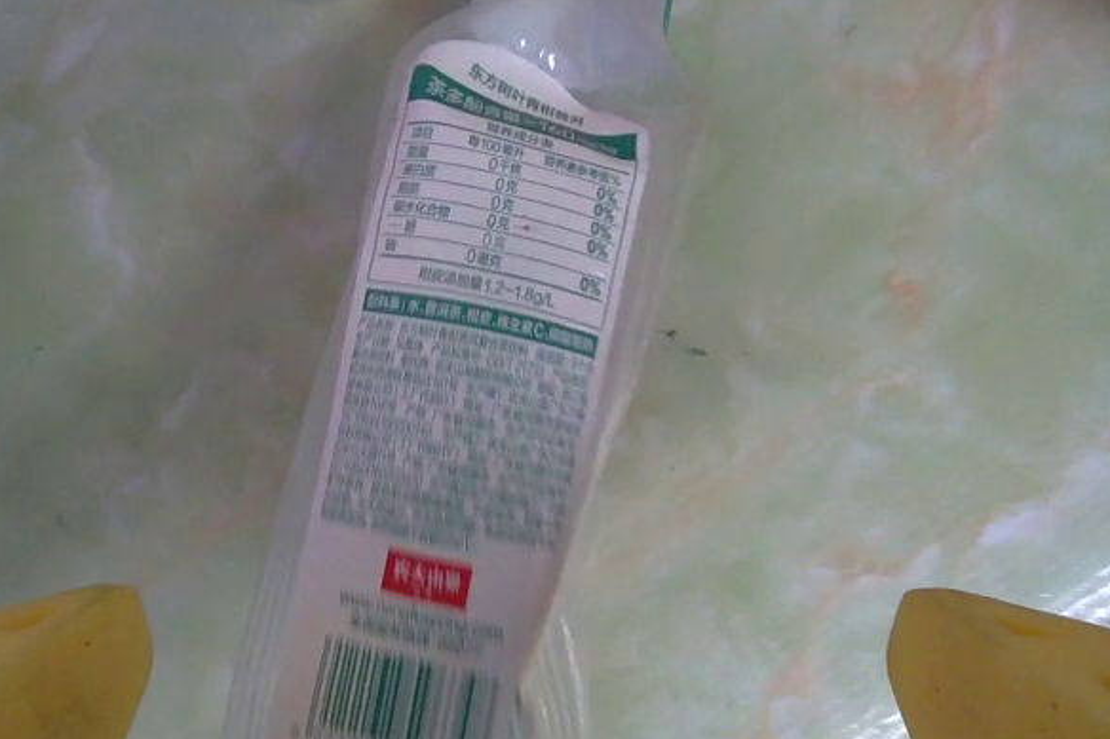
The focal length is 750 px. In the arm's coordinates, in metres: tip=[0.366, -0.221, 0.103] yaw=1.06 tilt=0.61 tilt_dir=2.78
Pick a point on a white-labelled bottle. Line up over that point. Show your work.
White-labelled bottle: pixel (478, 403)
Where the gripper would land: (522, 566)
Error right in the picture ≈ -0.007 m
Error up in the picture ≈ 0.023 m
Picture right, in the arm's axes = (cos(yaw), sin(yaw)) = (cos(1.06), sin(1.06)) = (0.489, 0.872)
Picture up, in the arm's axes = (-sin(yaw), cos(yaw)) = (-0.872, 0.489)
Move = error right * picture right + error up * picture up = -0.007 * (0.489, 0.872) + 0.023 * (-0.872, 0.489) = (-0.023, 0.005) m
New position = tip + move = (0.366, -0.221) + (-0.023, 0.005) = (0.343, -0.216) m
Distance to move = sqrt((-0.023)^2 + 0.005^2) = 0.024 m
Lined up to begin with (within 0.02 m)? 0.024 >= 0.02, so no
